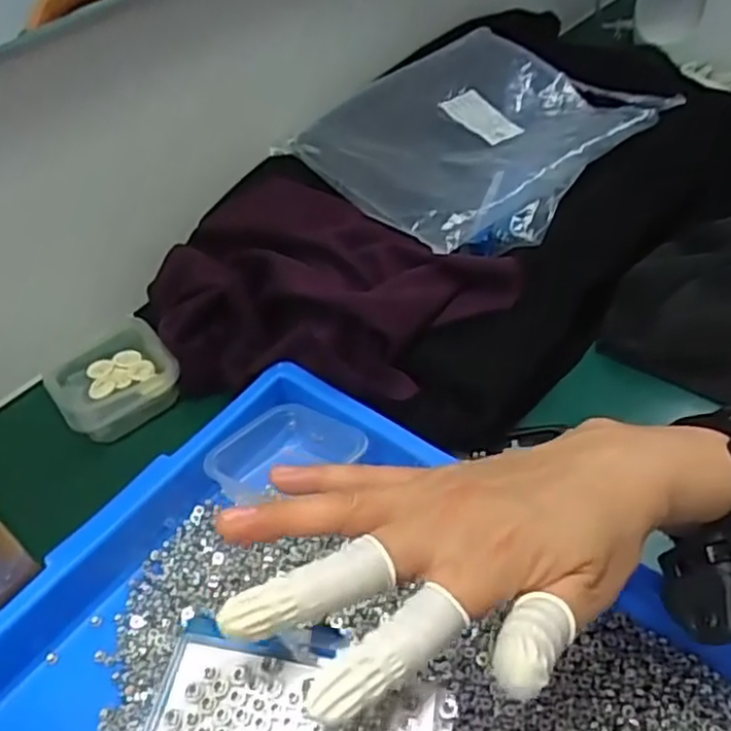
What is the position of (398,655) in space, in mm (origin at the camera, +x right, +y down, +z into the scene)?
(10, 88, 222)

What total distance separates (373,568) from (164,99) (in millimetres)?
914

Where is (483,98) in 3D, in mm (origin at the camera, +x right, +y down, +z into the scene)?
(102, -230, 629)

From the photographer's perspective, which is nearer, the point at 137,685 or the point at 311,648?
the point at 311,648

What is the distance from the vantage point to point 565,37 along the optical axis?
86.7cm

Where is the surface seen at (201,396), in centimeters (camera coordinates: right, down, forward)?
(-11.9, 2.3, 53.0)

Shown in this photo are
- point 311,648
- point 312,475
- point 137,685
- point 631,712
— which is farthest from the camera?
point 137,685

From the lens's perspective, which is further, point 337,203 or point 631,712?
point 337,203

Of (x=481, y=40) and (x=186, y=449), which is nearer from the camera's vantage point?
(x=186, y=449)

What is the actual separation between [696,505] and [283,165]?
0.43 meters

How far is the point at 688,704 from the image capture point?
1.164 ft

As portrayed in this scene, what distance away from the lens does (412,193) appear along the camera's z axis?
0.55 metres

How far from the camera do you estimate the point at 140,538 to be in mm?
454

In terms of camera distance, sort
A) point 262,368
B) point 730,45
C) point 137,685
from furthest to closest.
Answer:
point 730,45 → point 262,368 → point 137,685

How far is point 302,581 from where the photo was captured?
0.784 ft

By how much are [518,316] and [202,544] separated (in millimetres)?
248

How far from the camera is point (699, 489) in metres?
0.30

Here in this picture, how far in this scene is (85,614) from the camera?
426 mm

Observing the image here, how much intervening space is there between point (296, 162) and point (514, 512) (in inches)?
17.05

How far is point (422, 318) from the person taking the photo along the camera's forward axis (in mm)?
476

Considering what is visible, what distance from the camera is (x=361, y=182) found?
1.841ft

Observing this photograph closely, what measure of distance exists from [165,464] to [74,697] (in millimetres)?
134

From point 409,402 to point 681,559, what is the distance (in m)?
0.19
